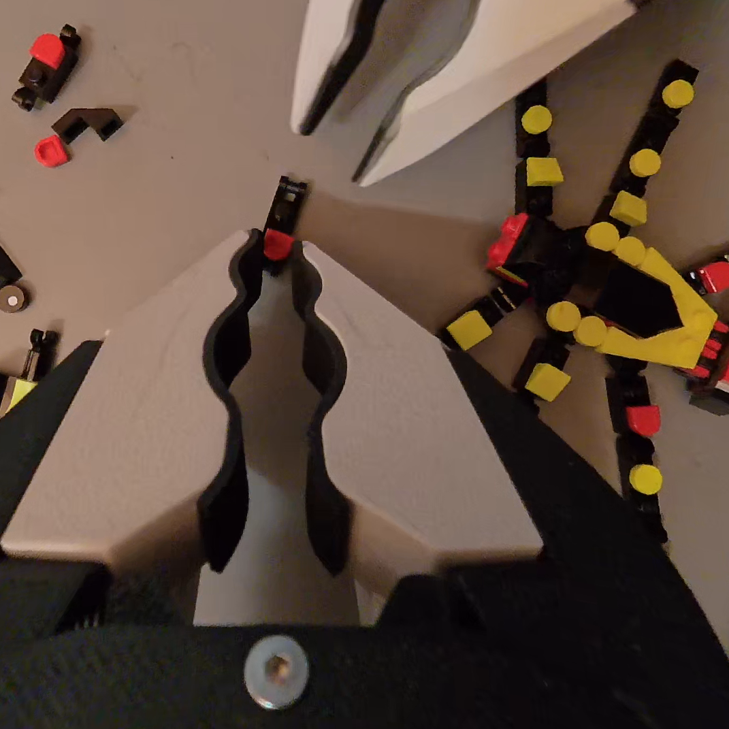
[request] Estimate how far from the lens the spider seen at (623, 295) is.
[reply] approximately 15.2 cm
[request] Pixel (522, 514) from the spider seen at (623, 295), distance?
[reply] approximately 9.8 cm
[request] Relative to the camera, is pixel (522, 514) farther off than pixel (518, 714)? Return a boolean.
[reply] true
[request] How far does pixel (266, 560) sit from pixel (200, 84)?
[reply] approximately 13.9 cm
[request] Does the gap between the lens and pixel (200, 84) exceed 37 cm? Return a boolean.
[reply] false
